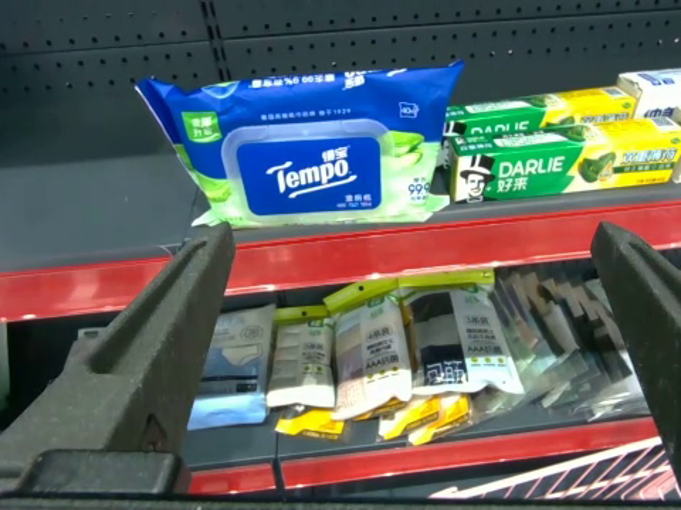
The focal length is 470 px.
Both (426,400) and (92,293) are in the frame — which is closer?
(92,293)

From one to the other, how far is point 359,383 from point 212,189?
0.43 meters

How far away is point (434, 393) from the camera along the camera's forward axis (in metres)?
0.67

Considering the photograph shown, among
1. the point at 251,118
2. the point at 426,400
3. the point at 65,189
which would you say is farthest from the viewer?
the point at 426,400

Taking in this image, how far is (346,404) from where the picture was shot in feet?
2.29

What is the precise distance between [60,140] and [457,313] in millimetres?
551

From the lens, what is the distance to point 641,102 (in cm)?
39.4

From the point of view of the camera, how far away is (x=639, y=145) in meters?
0.37

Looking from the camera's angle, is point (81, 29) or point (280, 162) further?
point (81, 29)

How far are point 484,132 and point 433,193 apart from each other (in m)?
0.08

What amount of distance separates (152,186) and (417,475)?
0.60 m

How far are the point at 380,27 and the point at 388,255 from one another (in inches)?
12.43

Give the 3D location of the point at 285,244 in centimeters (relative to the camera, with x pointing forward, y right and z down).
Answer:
(37.3, -4.2, -0.8)

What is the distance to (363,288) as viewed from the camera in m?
0.78

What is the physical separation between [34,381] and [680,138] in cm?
92.2

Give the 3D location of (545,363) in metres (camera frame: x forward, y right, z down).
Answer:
(0.685, 0.313, 0.166)

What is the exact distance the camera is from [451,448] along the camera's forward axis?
0.73 metres

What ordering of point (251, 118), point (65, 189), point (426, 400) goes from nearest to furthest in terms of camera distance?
point (251, 118)
point (65, 189)
point (426, 400)

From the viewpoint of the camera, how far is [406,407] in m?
0.71

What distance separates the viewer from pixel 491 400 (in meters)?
0.70

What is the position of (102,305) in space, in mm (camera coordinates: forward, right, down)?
(389, -191, 41)

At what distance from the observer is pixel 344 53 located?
564mm

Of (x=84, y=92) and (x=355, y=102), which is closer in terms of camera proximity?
(x=355, y=102)
